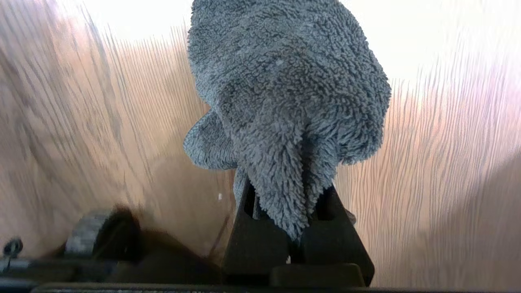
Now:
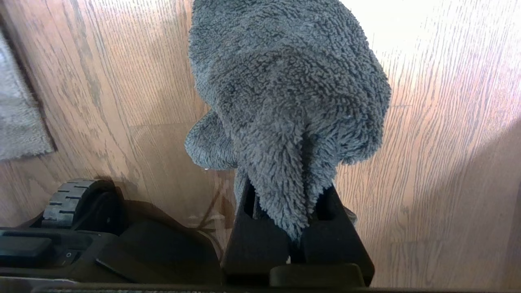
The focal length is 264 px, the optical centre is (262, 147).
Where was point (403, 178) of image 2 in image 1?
[417, 201]
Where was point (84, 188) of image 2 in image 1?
[104, 218]
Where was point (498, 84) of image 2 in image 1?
[506, 104]
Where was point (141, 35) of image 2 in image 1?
[159, 74]
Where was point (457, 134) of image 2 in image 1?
[469, 157]
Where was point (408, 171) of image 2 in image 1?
[421, 194]
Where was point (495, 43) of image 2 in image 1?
[497, 67]
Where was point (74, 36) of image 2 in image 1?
[99, 78]
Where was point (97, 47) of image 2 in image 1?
[119, 86]
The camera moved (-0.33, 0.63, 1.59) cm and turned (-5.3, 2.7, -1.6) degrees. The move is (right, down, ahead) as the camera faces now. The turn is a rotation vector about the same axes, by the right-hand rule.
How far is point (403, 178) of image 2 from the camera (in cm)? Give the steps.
Same point in image 1: (417, 201)
Lens distortion: small
Corrected for the turn = (417, 201) rotated by (5.3, -2.7, 1.6) degrees = (397, 179)
Parallax in x = 397 - 403 = -6 px, too small to triangulate
Depth ≈ 53.8 cm
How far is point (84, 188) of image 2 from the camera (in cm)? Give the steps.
Same point in image 1: (104, 218)
Lens distortion: small
Corrected for the turn = (104, 218) rotated by (5.3, -2.7, 1.6) degrees = (88, 189)
Parallax in x = 88 - 84 = 4 px, too small to triangulate
Depth ≈ 45.0 cm
